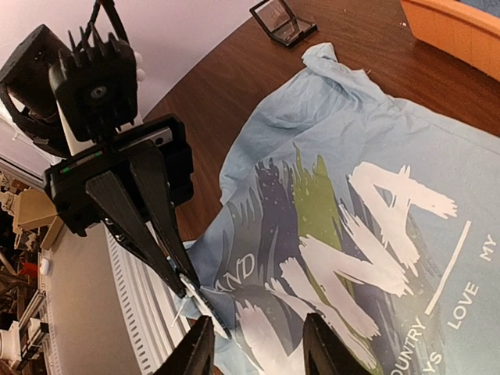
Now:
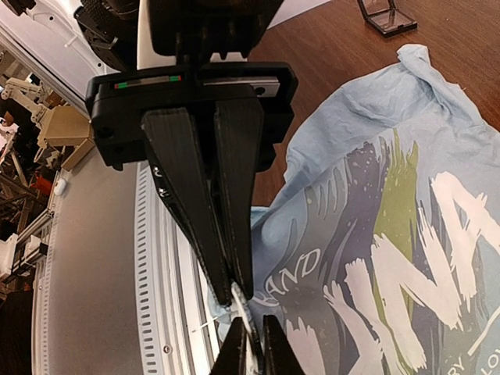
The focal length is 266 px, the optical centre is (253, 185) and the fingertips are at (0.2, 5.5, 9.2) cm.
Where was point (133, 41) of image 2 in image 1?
[63, 137]
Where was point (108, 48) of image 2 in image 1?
[46, 143]
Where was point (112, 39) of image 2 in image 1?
[45, 138]
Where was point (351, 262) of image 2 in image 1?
[284, 261]
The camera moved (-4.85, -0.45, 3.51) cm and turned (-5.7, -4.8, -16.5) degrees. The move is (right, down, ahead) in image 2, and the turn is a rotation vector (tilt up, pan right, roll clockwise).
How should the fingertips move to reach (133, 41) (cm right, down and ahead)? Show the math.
Match in image 1: (63, 137)
Lens distortion: too large to triangulate
Depth ≈ 17.6 cm
Right of the camera ≈ -9.6 cm
Down from the camera ≈ -11.5 cm
From the fingertips = (right, down, depth) - fingertips = (-9.6, -11.5, 17.6) - (0.2, 5.5, 9.2) = (-9.8, -17.0, 8.4) cm
Between the fingers? no
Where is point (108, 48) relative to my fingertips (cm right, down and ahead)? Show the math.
Match in image 1: (46, 143)
Lens distortion: significant, but it mostly cancels in the depth
Without the rotation = (46, 143) rotated by (5.7, 4.8, 16.5) degrees = (97, 66)
Parallax in y = 66 - 48 = 18 px
Pixels from centre = 66 - 185 = -119 px
Depth = (focal length × move down - pixels from centre × move ahead) / parallax = (266 × (-0.45) - (-119) × 3.51) / 18 = (-119.7 - (-417.69)) / 18 = 297.99 / 18 = 16.6 cm
Right of the camera ≈ -11.3 cm
Down from the camera ≈ -10.7 cm
From the fingertips = (right, down, depth) - fingertips = (-11.3, -10.7, 16.6) - (0.2, 5.5, 9.2) = (-11.5, -16.2, 7.4) cm
Between the fingers? no
